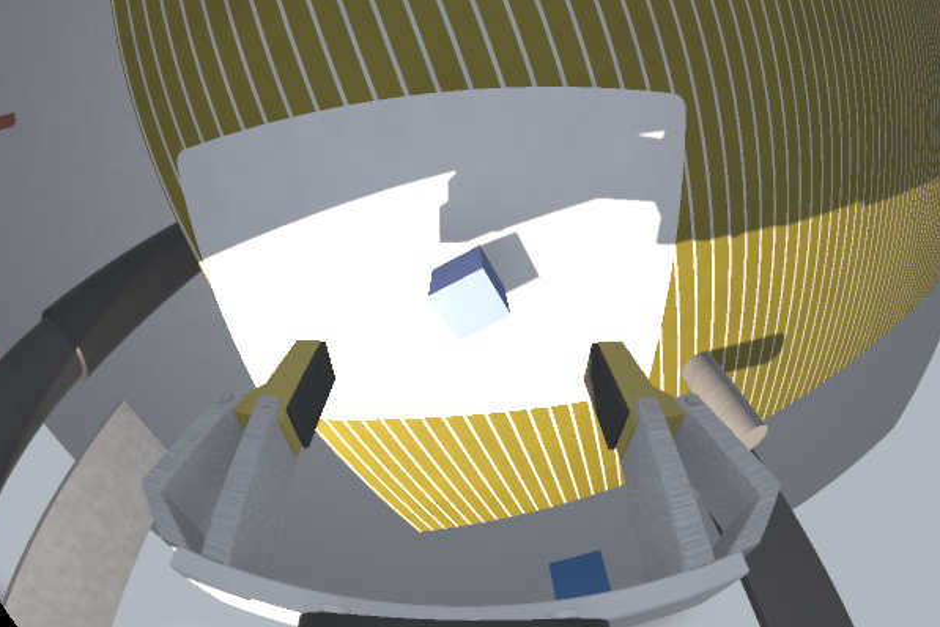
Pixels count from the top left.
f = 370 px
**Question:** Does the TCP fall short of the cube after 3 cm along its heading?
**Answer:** Yes.

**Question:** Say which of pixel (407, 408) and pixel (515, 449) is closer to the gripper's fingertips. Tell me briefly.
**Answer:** The nearer one: pixel (407, 408).

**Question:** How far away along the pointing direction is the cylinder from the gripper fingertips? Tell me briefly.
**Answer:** About 4.1 cm.

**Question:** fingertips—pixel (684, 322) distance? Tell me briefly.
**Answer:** I estimate 18.6 cm.

